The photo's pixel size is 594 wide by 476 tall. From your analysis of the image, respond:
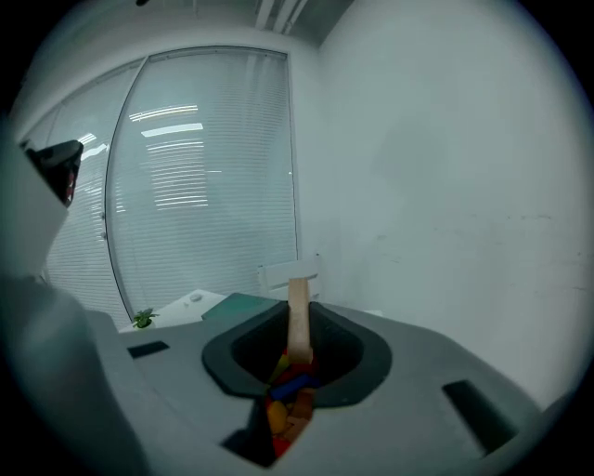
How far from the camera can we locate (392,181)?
50.5 centimetres

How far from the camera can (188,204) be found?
1.861 feet

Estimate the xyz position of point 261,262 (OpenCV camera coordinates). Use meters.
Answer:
(-0.197, 0.152, 0.721)

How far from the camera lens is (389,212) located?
541 millimetres

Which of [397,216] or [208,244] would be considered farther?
[208,244]

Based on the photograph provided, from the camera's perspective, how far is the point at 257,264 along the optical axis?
715 mm

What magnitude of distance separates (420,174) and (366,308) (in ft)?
2.352

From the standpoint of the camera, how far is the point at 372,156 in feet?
1.850

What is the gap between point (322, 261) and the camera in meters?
0.829

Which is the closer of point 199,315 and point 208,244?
point 199,315

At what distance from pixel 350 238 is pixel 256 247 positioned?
52.3 centimetres

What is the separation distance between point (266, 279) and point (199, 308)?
0.325 m

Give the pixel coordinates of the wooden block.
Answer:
[297,321]

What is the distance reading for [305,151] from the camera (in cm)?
73.5

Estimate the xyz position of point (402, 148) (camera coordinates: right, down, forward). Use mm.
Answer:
(414, -342, 426)

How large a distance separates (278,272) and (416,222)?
0.651 metres

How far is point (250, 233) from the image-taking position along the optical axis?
27.15 inches

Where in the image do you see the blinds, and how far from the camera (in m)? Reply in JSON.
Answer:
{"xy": [187, 178], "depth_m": 0.550}

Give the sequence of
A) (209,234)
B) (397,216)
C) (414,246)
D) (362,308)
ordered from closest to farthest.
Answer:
(414,246) < (397,216) < (209,234) < (362,308)
